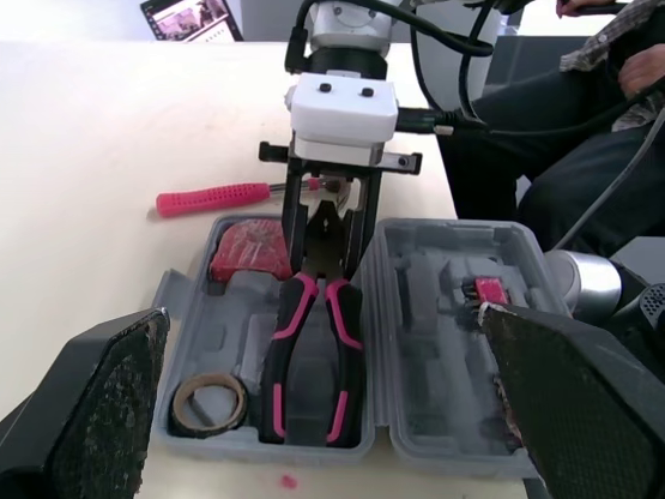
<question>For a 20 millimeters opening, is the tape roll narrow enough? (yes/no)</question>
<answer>No</answer>
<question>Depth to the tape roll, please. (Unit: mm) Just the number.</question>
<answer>248</answer>
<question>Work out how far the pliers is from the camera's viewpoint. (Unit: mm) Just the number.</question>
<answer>308</answer>
